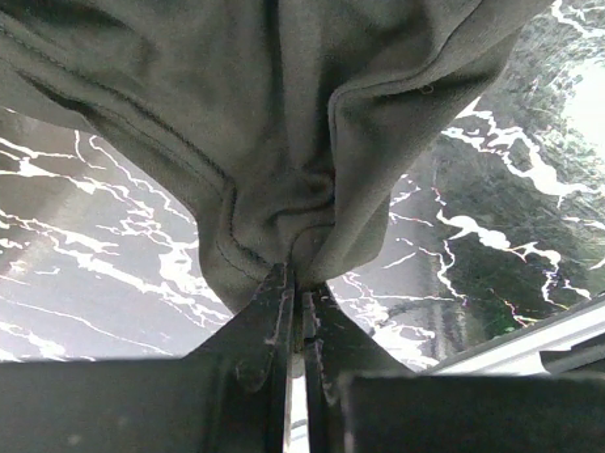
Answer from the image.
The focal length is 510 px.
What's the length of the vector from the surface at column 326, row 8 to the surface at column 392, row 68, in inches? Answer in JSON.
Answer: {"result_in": 0.8}
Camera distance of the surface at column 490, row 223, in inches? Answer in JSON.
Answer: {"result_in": 7.4}
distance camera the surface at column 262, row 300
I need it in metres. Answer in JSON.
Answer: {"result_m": 0.110}
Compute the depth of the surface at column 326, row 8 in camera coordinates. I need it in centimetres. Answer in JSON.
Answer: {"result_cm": 12.1}
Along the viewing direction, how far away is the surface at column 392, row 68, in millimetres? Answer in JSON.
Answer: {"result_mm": 124}
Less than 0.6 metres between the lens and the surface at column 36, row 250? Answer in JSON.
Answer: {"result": true}
